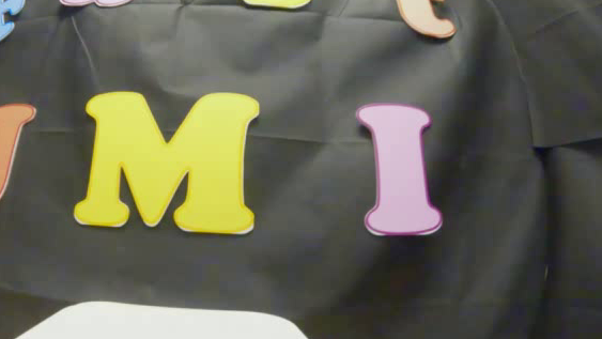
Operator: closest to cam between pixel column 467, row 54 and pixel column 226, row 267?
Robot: Pixel column 226, row 267.
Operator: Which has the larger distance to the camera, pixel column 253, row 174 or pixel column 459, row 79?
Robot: Pixel column 459, row 79.
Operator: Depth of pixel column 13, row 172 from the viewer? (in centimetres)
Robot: Around 51.3 cm.
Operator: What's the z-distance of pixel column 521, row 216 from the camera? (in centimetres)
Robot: Around 68.1 cm.
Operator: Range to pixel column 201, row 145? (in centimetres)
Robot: Around 60.8 cm.
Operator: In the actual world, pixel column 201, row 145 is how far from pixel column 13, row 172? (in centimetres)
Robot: Around 40.8 cm.
